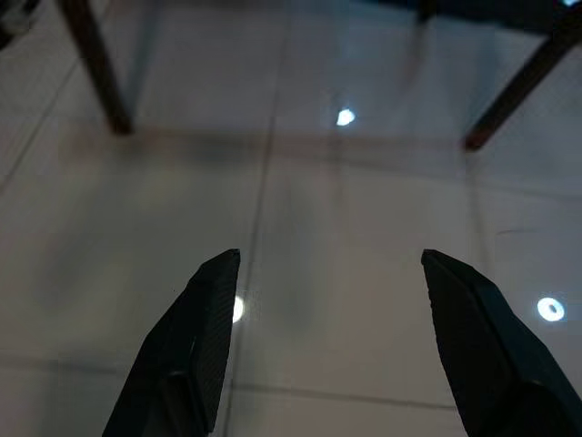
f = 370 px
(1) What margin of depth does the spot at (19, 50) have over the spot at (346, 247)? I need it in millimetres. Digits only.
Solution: 189
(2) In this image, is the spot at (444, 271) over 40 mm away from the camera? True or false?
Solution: True
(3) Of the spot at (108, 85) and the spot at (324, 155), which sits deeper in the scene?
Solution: spot at (324, 155)
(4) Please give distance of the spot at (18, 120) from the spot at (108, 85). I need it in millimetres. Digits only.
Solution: 287
